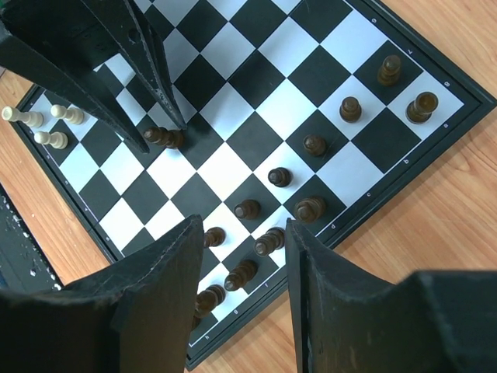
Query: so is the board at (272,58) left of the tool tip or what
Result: no
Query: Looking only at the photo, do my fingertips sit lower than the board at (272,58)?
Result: Yes.
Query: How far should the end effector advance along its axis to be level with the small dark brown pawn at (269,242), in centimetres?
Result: The small dark brown pawn at (269,242) is 4.2 centimetres ahead.
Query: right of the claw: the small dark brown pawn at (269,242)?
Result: yes
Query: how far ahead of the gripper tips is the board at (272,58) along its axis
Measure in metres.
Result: 0.168 metres more.
